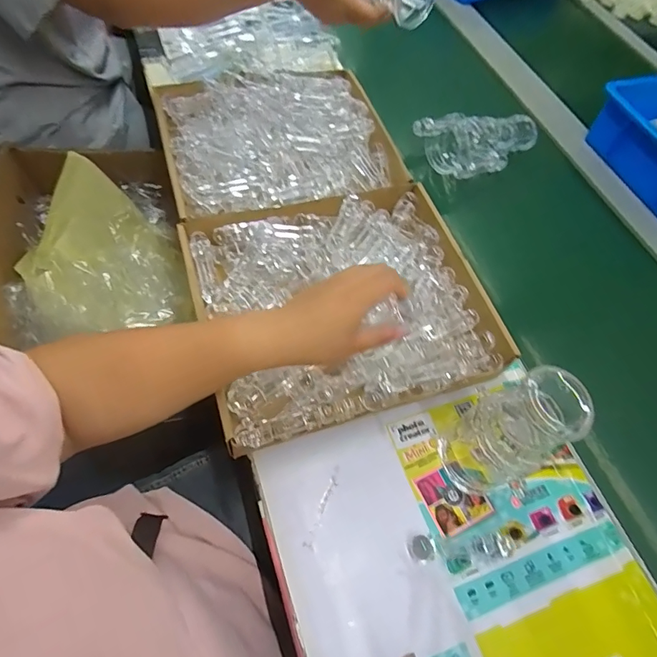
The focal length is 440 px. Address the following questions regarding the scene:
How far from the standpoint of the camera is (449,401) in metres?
0.498

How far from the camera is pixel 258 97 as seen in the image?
0.617 m

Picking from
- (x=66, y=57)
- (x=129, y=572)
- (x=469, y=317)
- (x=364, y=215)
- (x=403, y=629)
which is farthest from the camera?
(x=66, y=57)

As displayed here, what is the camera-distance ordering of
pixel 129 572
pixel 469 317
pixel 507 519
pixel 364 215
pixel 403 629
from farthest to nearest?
pixel 364 215 > pixel 469 317 > pixel 507 519 > pixel 403 629 > pixel 129 572

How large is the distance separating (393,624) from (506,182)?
0.776m

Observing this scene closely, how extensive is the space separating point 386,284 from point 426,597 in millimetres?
284

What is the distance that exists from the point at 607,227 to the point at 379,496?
2.373 feet

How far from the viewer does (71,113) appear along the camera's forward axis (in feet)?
2.629

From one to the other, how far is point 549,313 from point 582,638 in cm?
69.0

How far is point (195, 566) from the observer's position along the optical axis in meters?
0.429

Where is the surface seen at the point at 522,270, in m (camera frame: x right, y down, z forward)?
(0.425, -0.128, 0.963)

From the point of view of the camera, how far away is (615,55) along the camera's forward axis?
48.31 inches

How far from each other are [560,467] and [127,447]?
647 mm

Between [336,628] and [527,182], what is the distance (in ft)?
2.633

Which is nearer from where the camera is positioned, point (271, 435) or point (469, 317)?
point (271, 435)

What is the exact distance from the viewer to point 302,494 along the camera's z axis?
43.0 cm

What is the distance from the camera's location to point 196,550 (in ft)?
1.480

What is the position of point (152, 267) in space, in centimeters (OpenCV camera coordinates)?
(-33.1, -11.5, 82.8)

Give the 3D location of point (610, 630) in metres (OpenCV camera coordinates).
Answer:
(0.257, 0.275, 0.401)

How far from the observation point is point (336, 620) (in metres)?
0.386

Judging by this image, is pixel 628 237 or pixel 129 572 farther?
pixel 628 237

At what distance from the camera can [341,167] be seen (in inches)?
23.11

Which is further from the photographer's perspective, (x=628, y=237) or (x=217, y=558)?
(x=628, y=237)
